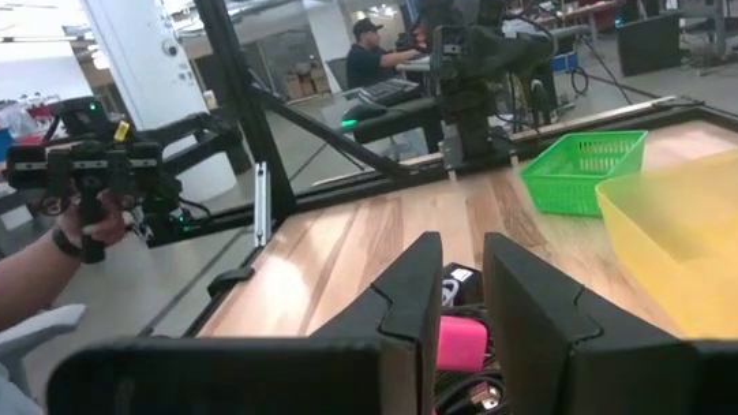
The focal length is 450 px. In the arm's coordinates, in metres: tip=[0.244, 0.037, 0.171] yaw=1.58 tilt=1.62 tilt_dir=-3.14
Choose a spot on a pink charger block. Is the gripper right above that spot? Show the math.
Pink charger block: at (463, 340)
Where the gripper would land: below the picture
Gap right in the picture ≈ -0.016 m
Gap up in the picture ≈ 0.160 m
Picture right, in the arm's axes = (cos(yaw), sin(yaw)) = (cos(1.58), sin(1.58)) = (-0.009, 1.000)
Picture up, in the arm's axes = (-sin(yaw), cos(yaw)) = (-1.000, -0.009)
Move = gap right × picture right + gap up × picture up = -0.016 × (-0.009, 1.000) + 0.160 × (-1.000, -0.009) = (-0.160, -0.017) m
New position = tip + move = (0.244, 0.037) + (-0.160, -0.017) = (0.084, 0.020) m
Distance to move = √((-0.160)² + (-0.017)²) = 0.161 m
Lined up (within 0.02 m)? 0.161 ≥ 0.02, so no
